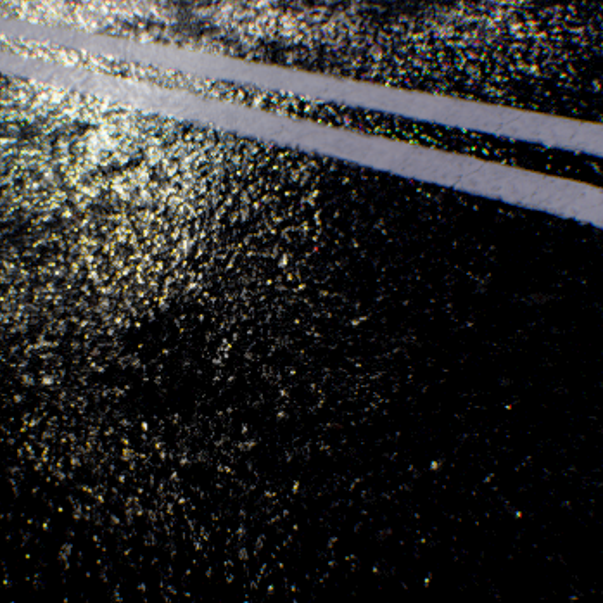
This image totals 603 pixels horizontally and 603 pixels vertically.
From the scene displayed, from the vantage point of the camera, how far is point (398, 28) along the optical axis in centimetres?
211

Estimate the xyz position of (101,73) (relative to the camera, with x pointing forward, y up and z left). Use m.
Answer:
(2.10, 0.85, 0.76)

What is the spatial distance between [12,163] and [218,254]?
2.87ft

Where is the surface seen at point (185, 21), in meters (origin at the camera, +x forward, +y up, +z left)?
(2.34, 1.11, 0.48)

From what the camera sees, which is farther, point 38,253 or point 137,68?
point 137,68

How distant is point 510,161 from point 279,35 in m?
1.07

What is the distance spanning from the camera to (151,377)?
111cm

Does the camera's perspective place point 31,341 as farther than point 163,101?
No

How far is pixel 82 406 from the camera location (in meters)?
1.06

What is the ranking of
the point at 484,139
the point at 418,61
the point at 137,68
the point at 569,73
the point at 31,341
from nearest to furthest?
the point at 31,341, the point at 484,139, the point at 569,73, the point at 418,61, the point at 137,68

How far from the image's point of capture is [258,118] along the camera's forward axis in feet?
5.85

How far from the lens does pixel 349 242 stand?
136cm

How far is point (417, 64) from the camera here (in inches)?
75.6

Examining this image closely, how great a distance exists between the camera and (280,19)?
7.40 feet

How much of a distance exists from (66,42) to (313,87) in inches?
46.3

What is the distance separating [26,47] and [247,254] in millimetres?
1720

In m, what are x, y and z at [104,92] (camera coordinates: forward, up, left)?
(1.99, 0.74, 0.71)

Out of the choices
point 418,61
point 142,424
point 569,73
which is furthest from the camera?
point 418,61

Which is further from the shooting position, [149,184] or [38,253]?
[149,184]

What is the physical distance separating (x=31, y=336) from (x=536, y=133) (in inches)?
54.0

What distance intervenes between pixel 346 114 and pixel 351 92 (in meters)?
0.13

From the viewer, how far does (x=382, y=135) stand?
166 cm

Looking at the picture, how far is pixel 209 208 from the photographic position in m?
1.49
